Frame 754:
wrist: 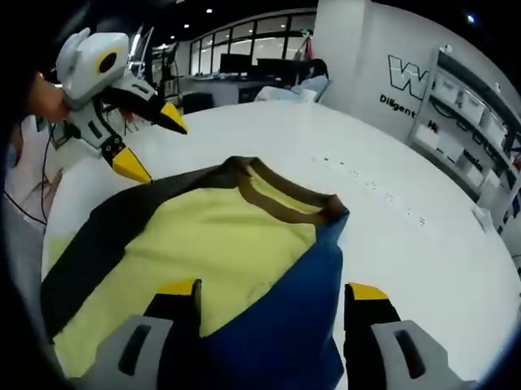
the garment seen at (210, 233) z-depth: 17 centimetres
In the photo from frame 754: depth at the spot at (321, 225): 18 centimetres
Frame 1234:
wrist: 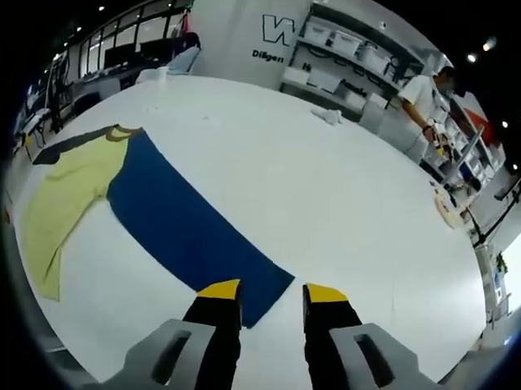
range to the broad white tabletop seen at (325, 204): 31 centimetres
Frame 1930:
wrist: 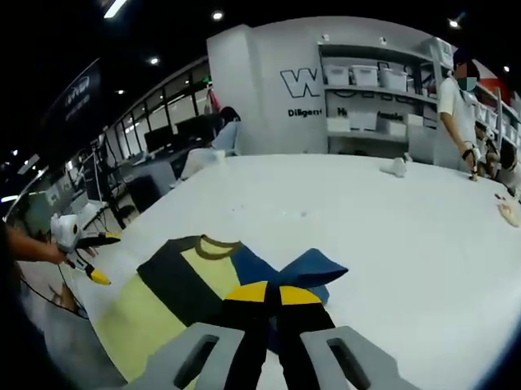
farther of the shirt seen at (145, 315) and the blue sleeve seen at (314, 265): The shirt
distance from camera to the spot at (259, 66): 216 centimetres
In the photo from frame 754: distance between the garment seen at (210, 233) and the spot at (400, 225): 27 centimetres
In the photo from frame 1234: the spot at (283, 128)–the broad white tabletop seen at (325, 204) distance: 29 centimetres
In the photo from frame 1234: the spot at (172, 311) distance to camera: 14 centimetres
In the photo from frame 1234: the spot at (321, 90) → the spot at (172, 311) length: 212 centimetres
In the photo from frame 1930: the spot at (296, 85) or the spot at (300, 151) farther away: The spot at (300, 151)
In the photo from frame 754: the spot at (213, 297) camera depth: 12 centimetres
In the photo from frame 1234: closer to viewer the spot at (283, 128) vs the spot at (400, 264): The spot at (400, 264)
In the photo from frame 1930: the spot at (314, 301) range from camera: 8 centimetres
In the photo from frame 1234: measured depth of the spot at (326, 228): 27 centimetres
